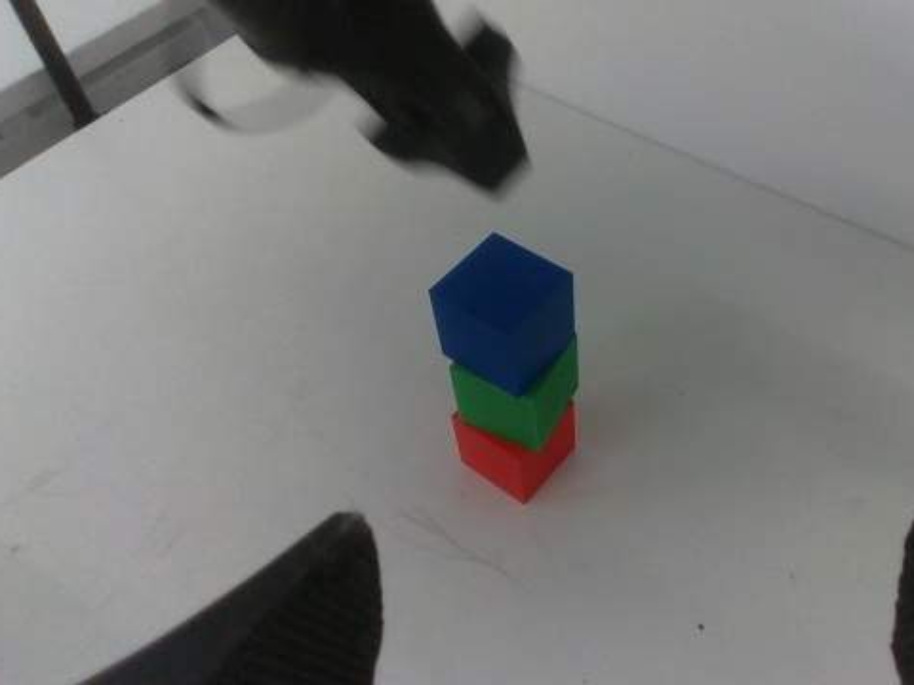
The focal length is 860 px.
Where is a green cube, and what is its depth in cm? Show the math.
Pixel: (518, 417)
Edge pixels: (459, 416), (576, 389)
Span in the image = √((576 − 459)² + (416 − 389)²) = 120 px
Actual span ≈ 6.6 cm
Depth = focal length × actual span ÷ span in the image = 860 × 6.6 ÷ 120 = 47.3 cm
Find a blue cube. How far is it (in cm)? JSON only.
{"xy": [503, 295], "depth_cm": 40.4}
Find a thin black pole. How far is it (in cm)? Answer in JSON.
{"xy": [58, 63], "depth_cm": 74.3}
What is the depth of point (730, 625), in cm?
46.2
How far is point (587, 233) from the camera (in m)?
0.652
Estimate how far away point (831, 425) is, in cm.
54.7
